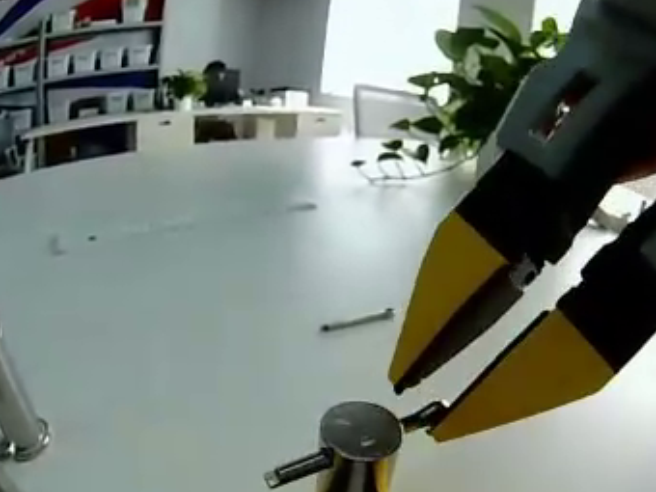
Question: Which is nearer in depth, the point at (153,215) or the point at (292,168)?
(A) the point at (153,215) (B) the point at (292,168)
Answer: (A) the point at (153,215)

Question: The point at (506,126) is how far from the camera?
(A) 17.1 cm (B) 29.5 cm (C) 9.9 cm (D) 5.8 cm
Answer: (C) 9.9 cm

Question: Along the viewing direction, how far away is the point at (24,263)?
(A) 16.7 cm (B) 30.3 cm
Answer: (B) 30.3 cm

Question: The point at (359,301) — depth?
(A) 27.6 cm (B) 56.2 cm (C) 39.4 cm (D) 19.4 cm
Answer: (A) 27.6 cm

Question: Could you tell me how far apart the point at (506,126) and the point at (153,215) really are?
(A) 74.6 cm (B) 40.6 cm
Answer: (B) 40.6 cm

Question: How far away does the point at (336,465) sit from the point where this was shot?
(A) 8.5 cm (B) 32.0 cm (C) 16.5 cm (D) 4.4 cm
Answer: (A) 8.5 cm

